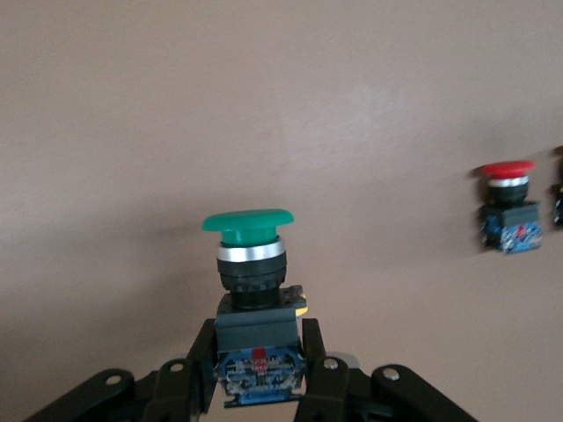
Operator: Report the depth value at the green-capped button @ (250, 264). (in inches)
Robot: approx. 5.1 in
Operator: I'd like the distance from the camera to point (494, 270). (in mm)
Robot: approx. 325 mm
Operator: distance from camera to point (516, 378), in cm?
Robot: approx. 34.0 cm
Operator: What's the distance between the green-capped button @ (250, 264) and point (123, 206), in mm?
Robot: approx. 200 mm
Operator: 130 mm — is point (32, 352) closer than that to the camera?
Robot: no
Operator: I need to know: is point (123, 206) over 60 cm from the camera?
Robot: no
